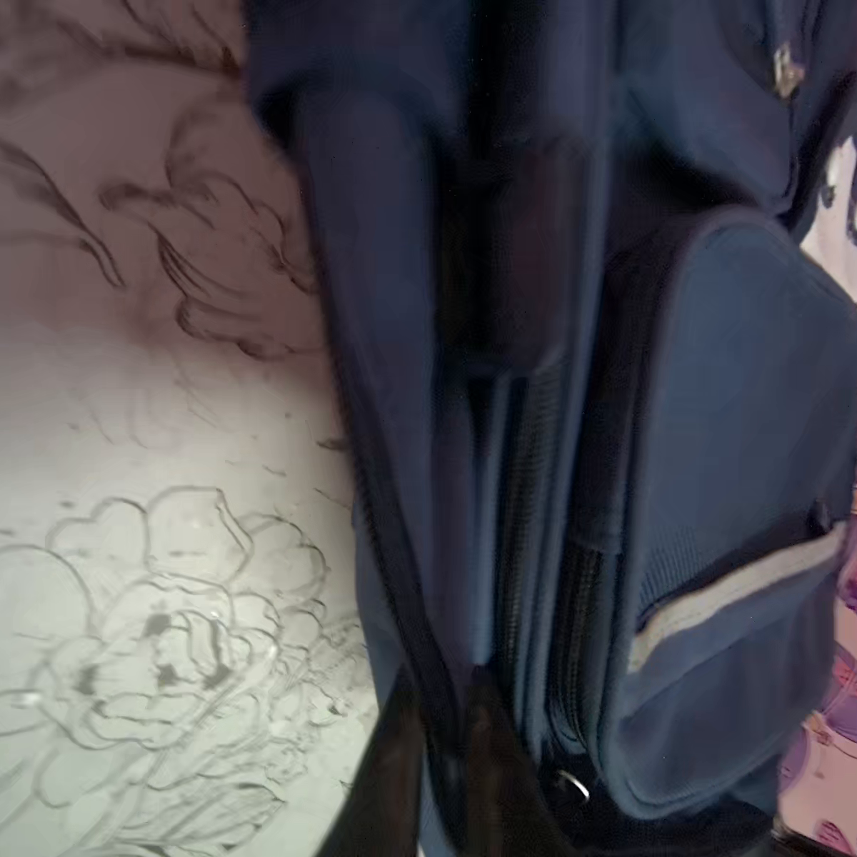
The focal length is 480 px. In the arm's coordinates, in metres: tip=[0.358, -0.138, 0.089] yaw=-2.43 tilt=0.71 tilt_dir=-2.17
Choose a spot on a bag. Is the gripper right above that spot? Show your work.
Bag: pixel (722, 132)
Where the gripper would land: (274, 529)
Gap right in the picture ≈ 0.099 m
Gap up in the picture ≈ 0.106 m
Picture right, in the arm's axes = (cos(yaw), sin(yaw)) = (cos(-2.43), sin(-2.43)) = (-0.757, -0.653)
Picture up, in the arm's axes = (-sin(yaw), cos(yaw)) = (0.653, -0.757)
Move = gap right * picture right + gap up * picture up = 0.099 * (-0.757, -0.653) + 0.106 * (0.653, -0.757) = (-0.006, -0.145) m
Target = tip + move = (0.358, -0.138) + (-0.006, -0.145) = (0.352, -0.283) m
Length of the move = sqrt((-0.006)^2 + (-0.145)^2) = 0.145 m
Lined up (within 0.02 m)? 0.145 >= 0.02, so no
